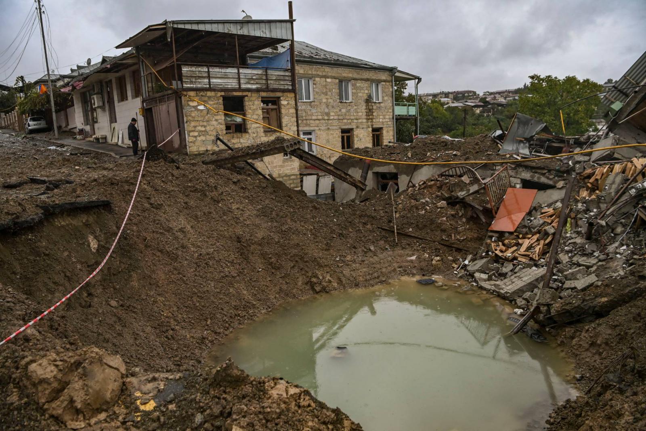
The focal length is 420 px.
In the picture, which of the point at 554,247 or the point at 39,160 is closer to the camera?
the point at 554,247

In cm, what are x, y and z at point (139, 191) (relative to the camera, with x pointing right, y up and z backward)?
(-426, 56, -986)

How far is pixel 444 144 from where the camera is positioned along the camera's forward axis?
17.1m

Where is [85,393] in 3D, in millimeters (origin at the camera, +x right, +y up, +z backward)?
(-2176, -1627, -3891)

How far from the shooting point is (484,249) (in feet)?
37.3

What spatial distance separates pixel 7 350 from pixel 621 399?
655 centimetres

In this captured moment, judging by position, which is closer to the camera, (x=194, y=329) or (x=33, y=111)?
(x=194, y=329)

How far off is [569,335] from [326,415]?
17.8 feet

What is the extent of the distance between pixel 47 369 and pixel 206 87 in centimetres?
1437

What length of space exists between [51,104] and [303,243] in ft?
74.2

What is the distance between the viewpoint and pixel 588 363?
6.75m

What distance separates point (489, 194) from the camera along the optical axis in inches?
473

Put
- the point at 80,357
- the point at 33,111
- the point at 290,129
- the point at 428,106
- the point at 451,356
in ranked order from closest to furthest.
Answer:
the point at 80,357 < the point at 451,356 < the point at 290,129 < the point at 33,111 < the point at 428,106

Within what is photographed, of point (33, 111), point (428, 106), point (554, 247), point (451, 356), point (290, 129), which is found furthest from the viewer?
point (428, 106)

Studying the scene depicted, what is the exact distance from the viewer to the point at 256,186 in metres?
12.6

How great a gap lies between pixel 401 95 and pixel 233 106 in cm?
2009

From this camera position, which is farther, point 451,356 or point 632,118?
point 632,118

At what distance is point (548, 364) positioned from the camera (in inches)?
276

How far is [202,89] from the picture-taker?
1652cm

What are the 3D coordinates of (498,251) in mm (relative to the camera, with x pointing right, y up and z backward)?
(4532, -920, -11000)

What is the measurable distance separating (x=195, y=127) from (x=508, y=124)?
152 ft

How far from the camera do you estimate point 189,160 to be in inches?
552

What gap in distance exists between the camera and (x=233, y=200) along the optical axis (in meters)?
11.6
